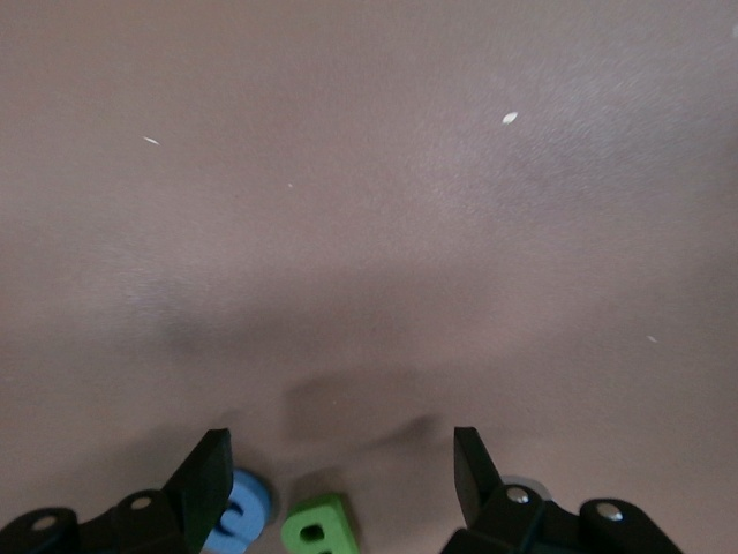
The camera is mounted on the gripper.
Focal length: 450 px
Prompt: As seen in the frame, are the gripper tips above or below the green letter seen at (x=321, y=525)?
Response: above

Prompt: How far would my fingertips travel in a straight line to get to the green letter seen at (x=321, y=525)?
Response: roughly 4 centimeters

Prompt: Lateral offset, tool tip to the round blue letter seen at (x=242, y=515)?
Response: left: 4 centimeters

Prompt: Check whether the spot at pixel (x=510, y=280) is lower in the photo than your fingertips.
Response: no

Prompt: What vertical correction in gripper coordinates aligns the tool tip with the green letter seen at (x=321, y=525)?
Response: down: 4 centimeters

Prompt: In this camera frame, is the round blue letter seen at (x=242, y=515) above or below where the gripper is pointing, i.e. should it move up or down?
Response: down

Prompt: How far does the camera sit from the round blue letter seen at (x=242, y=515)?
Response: roughly 17 centimeters

